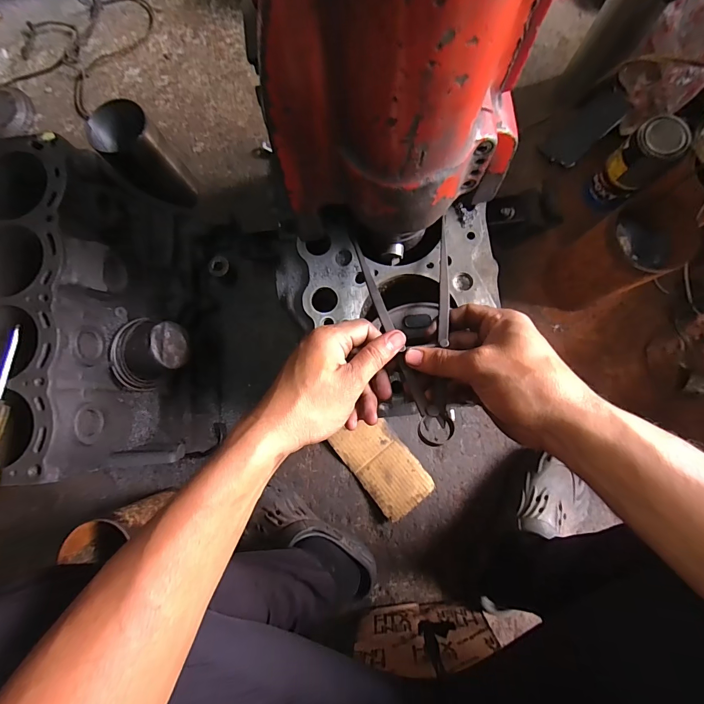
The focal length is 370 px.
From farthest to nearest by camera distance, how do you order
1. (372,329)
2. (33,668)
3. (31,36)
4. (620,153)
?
(31,36), (620,153), (372,329), (33,668)

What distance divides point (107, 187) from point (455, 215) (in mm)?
459

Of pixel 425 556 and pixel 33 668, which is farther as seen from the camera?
pixel 425 556

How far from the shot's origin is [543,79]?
2.322 feet

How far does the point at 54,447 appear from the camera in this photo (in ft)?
1.30

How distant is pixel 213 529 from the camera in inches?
9.14

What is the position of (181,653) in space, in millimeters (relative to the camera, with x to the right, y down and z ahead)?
(-106, 187, 230)

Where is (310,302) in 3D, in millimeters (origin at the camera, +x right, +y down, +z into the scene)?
(-40, -48, 363)

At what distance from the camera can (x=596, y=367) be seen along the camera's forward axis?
64.1 centimetres

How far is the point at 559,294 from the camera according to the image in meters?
0.61

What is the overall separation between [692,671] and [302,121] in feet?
1.75

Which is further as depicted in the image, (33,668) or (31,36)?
(31,36)

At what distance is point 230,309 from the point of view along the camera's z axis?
680mm

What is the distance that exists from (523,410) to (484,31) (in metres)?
0.20

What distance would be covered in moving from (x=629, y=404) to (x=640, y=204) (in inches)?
13.41

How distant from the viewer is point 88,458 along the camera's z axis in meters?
0.46

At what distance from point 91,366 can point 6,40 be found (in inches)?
32.67

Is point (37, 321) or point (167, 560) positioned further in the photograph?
point (37, 321)

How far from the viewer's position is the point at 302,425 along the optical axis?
252 millimetres

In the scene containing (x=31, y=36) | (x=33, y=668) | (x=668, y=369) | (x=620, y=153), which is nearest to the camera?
(x=33, y=668)

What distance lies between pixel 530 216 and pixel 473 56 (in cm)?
49.6

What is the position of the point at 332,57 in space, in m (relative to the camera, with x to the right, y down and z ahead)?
(-0.009, -0.136, 0.171)

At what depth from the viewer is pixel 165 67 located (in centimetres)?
74.8
